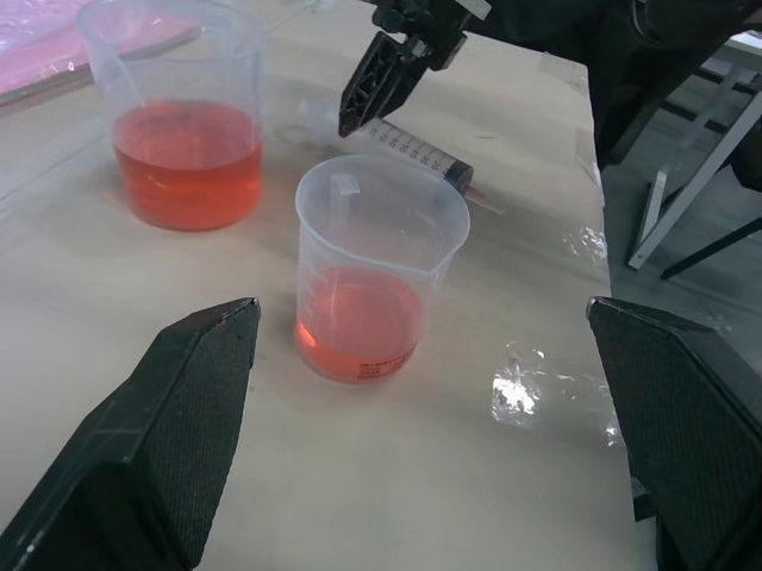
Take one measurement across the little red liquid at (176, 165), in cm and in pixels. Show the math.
True size ~ 7.4 cm
Edge pixels: (120, 165), (260, 165)
Size in pixels = 260 - 120 = 140 px
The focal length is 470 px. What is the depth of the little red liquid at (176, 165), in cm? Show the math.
Depth = focal length * true size / size in pixels = 470 * 7.4 / 140 = 24.8 cm
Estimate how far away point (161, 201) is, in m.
0.257
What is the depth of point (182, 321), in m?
0.081
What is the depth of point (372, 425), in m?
0.208
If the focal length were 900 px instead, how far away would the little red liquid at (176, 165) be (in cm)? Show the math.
Depth = focal length * true size / size in pixels = 900 * 7.4 / 140 = 47.6 cm
